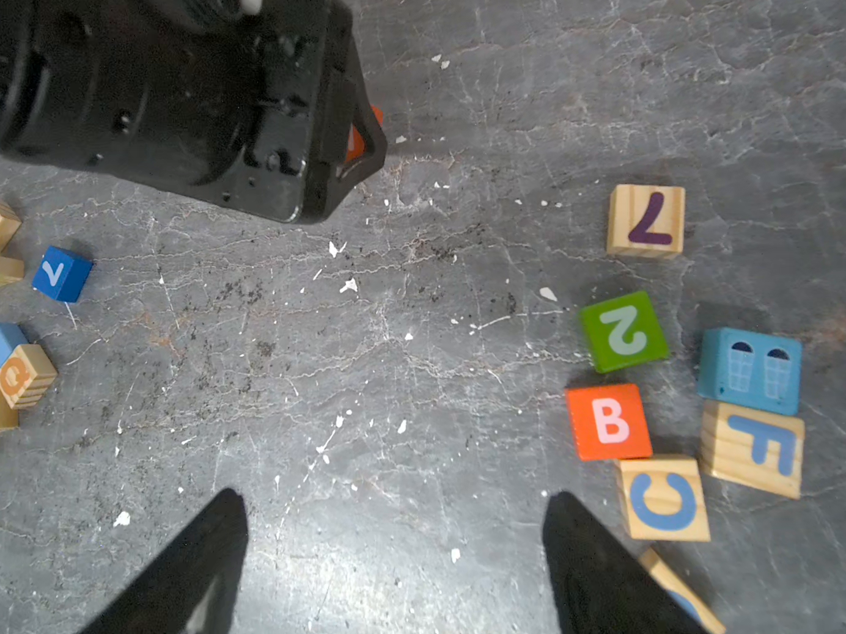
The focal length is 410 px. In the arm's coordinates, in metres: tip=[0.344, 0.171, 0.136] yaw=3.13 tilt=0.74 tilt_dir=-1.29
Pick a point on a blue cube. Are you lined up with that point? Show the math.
Blue cube: at (749, 366)
Spot straight below the gripper: (464, 438)
Error right in the picture ≈ 0.122 m
Error up in the picture ≈ 0.034 m
Picture right, in the arm's axes = (cos(yaw), sin(yaw)) = (cos(3.13), sin(3.13)) = (-1.000, 0.012)
Picture up, in the arm's axes = (-sin(yaw), cos(yaw)) = (-0.012, -1.000)
Move = error right × picture right + error up × picture up = 0.122 × (-1.000, 0.012) + 0.034 × (-0.012, -1.000) = (-0.122, -0.033) m
Target = tip + move = (0.344, 0.171) + (-0.122, -0.033) = (0.222, 0.138) m
Distance to move = √((-0.122)² + (-0.033)²) = 0.126 m
Lined up (within 0.02 m)? 0.126 ≥ 0.02, so no
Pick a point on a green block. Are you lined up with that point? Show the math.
Green block: at (623, 330)
Spot straight below the gripper: (464, 438)
Error right in the picture ≈ 0.076 m
Error up in the picture ≈ 0.049 m
Picture right, in the arm's axes = (cos(yaw), sin(yaw)) = (cos(3.13), sin(3.13)) = (-1.000, 0.012)
Picture up, in the arm's axes = (-sin(yaw), cos(yaw)) = (-0.012, -1.000)
Move = error right × picture right + error up × picture up = 0.076 × (-1.000, 0.012) + 0.049 × (-0.012, -1.000) = (-0.077, -0.048) m
Target = tip + move = (0.344, 0.171) + (-0.077, -0.048) = (0.267, 0.123) m
Distance to move = √((-0.077)² + (-0.048)²) = 0.091 m
Lined up (within 0.02 m)? 0.091 ≥ 0.02, so no
